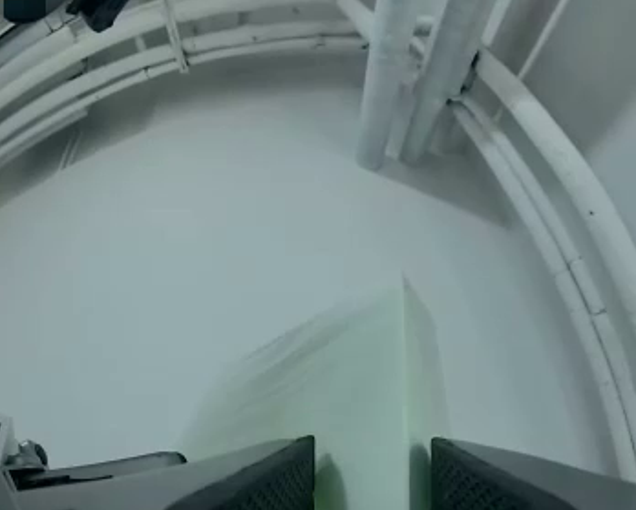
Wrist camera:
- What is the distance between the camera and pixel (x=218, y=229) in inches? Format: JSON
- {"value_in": 40.6}
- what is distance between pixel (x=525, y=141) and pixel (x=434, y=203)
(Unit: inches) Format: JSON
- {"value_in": 16.8}
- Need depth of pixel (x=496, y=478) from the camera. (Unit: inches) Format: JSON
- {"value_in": 1.8}
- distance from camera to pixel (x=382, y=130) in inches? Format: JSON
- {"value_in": 39.6}
